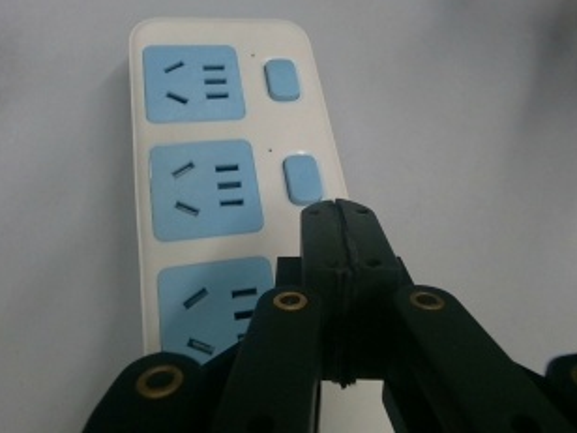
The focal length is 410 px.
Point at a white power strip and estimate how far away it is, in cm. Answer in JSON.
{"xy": [182, 152], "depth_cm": 13.7}
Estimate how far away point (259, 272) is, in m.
0.127
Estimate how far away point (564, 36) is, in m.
0.245
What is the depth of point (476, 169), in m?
0.195
